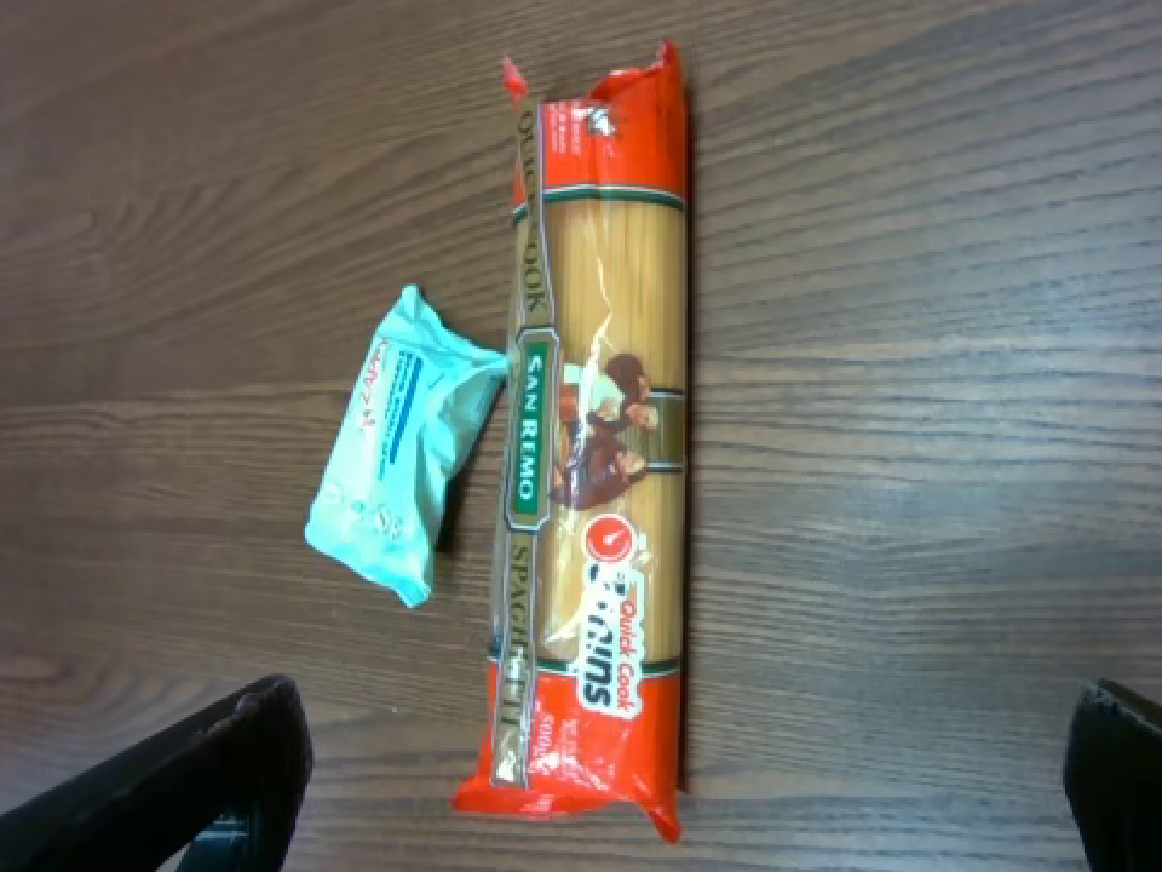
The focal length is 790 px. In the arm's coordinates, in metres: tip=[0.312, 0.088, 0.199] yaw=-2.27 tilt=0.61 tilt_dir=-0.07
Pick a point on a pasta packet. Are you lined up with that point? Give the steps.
Pasta packet: pixel (579, 749)
Where the gripper would land if lowered straight down: (900, 556)
Error right in the image ≈ -0.112 m
Error up in the image ≈ -0.073 m
Image right, in the arm's axes = (cos(yaw), sin(yaw)) = (cos(-2.27), sin(-2.27)) = (-0.644, -0.765)
Image up, in the arm's axes = (-sin(yaw), cos(yaw)) = (0.765, -0.644)
Move = error right × image right + error up × image up = -0.112 × (-0.644, -0.765) + (-0.073) × (0.765, -0.644) = (0.016, 0.133) m
Goal = tip + move = (0.312, 0.088) + (0.016, 0.133) = (0.328, 0.221) m
Length of the move = √(0.016² + 0.133²) = 0.134 m
Lined up (within 0.02 m)? 0.134 ≥ 0.02, so no
